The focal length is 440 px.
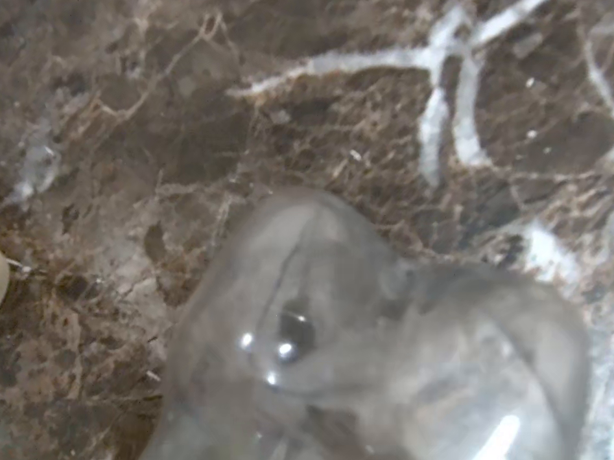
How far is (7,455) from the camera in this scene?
100 mm

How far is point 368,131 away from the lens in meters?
0.10

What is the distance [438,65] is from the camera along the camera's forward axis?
0.10 meters

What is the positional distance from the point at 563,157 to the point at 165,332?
9.7 centimetres

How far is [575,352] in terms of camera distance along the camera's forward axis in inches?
4.14

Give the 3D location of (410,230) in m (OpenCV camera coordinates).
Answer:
(0.023, 0.001, 0.104)

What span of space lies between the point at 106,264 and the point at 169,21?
0.181ft

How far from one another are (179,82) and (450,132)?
0.06 metres

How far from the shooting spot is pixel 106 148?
3.96 inches

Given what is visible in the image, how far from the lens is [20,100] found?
10.0 centimetres

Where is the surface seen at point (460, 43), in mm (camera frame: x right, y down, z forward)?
(32, -37, 104)

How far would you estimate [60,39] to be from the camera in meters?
0.10

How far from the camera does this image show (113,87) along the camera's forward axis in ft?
0.33

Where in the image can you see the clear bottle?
(336, 389)

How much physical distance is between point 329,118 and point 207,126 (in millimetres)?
28
